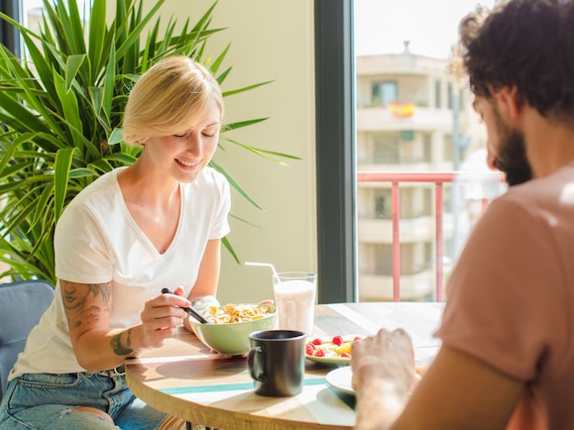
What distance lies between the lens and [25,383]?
162cm

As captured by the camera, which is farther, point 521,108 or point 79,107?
point 79,107

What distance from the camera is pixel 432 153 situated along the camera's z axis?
3655mm

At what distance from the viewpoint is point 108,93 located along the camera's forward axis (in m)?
2.40

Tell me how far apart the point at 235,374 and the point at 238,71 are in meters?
1.81

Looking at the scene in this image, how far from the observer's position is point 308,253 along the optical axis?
9.39ft

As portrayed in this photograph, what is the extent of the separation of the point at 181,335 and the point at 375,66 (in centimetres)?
187

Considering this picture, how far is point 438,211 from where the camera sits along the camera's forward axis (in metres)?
3.81

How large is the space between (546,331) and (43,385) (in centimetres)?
124

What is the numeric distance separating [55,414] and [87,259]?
0.33 meters

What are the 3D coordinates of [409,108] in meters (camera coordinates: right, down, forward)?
(0.59, -0.51, 3.48)

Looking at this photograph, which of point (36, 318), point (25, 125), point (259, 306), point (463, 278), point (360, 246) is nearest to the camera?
point (463, 278)

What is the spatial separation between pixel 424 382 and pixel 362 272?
262 cm

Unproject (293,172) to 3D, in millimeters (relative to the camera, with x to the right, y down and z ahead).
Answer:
(27, -165, 2856)

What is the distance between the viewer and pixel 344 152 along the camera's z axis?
2804 mm

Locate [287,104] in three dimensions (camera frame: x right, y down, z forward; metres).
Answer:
(0.00, -0.43, 2.85)

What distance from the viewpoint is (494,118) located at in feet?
2.98

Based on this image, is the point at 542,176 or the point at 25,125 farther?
the point at 25,125

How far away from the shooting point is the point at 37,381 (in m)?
1.63

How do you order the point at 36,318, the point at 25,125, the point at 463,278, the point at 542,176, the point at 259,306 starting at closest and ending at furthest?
the point at 463,278 → the point at 542,176 → the point at 259,306 → the point at 36,318 → the point at 25,125

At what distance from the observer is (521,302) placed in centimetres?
70

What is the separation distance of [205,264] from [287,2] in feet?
4.39

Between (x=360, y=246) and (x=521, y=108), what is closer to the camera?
(x=521, y=108)
